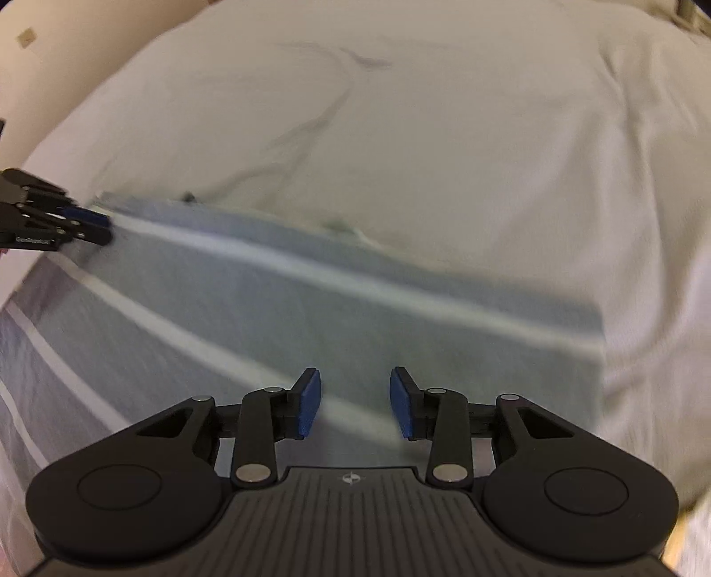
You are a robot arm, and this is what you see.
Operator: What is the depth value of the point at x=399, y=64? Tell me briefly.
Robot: About 0.307 meters from the camera.
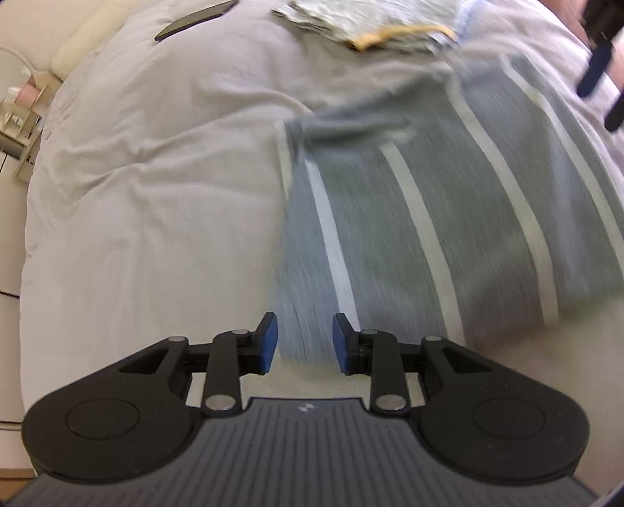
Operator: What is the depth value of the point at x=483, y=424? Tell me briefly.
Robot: About 0.049 meters from the camera.
